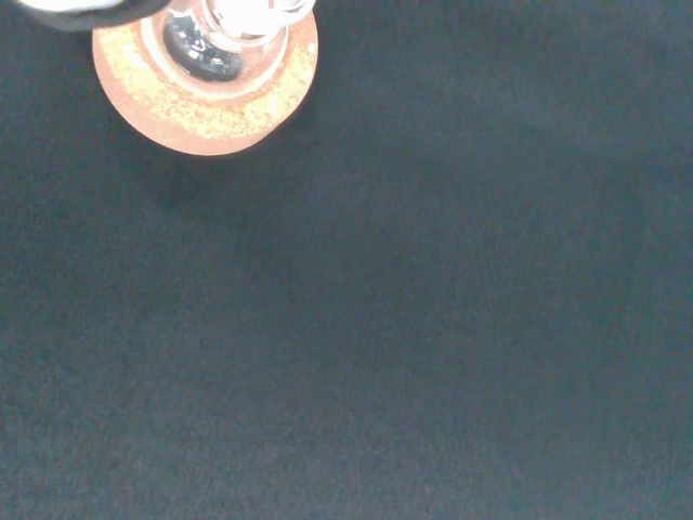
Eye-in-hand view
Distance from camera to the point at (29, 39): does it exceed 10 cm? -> Yes
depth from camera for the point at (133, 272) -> The depth is 25.0 cm.
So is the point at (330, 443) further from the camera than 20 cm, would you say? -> Yes
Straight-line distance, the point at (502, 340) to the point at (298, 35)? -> I'd say 16.5 cm.
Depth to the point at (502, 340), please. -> 31.2 cm from the camera.
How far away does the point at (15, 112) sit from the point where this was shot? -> Somewhere near 23.8 cm.
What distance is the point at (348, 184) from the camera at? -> The depth is 28.5 cm.
